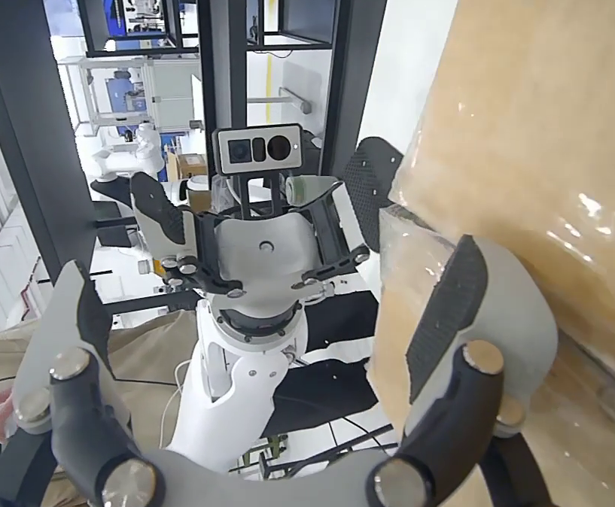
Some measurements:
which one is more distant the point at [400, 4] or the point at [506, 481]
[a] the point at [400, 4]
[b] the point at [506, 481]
a

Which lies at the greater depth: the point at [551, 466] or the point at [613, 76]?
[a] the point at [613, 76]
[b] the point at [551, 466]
b

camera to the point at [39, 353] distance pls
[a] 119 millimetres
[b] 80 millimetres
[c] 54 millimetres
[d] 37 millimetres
b

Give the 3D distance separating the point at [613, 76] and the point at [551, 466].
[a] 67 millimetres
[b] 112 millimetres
b

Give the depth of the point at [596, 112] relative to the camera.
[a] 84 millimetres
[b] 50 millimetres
a

